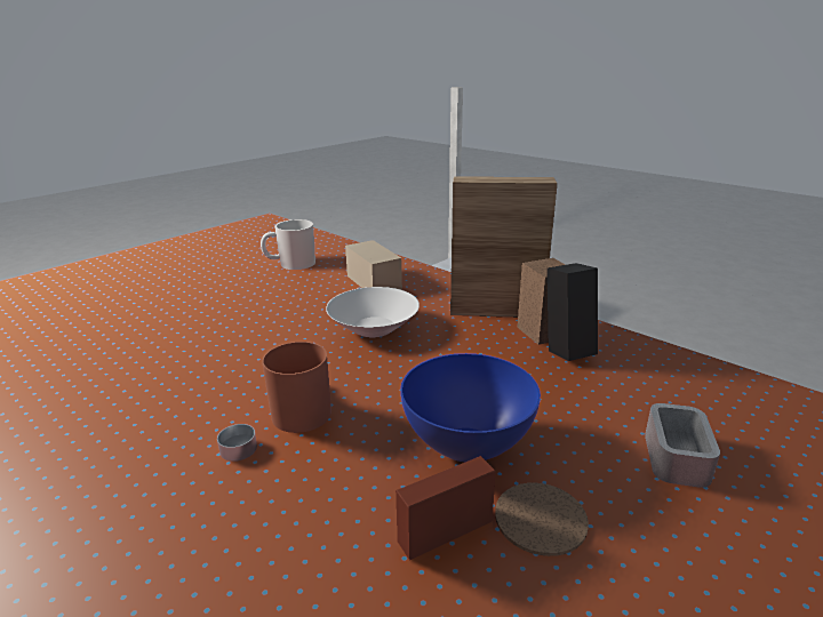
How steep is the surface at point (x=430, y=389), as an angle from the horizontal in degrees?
63°
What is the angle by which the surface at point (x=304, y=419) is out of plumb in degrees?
1°
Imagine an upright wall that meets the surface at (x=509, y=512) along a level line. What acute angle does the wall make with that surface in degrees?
90°
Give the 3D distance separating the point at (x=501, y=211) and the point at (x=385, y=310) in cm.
25.0 centimetres
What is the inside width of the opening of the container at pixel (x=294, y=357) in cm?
7.3 centimetres
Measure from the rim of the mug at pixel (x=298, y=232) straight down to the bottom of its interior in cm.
7.6 centimetres
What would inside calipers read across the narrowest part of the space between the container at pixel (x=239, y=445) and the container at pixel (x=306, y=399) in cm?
3.1 centimetres
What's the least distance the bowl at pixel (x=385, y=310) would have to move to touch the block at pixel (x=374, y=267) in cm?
4.8 centimetres
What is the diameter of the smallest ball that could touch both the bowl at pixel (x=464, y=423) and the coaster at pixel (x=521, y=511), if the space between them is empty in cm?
3.5 centimetres
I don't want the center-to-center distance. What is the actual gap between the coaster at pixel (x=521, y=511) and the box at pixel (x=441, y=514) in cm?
0.4 centimetres
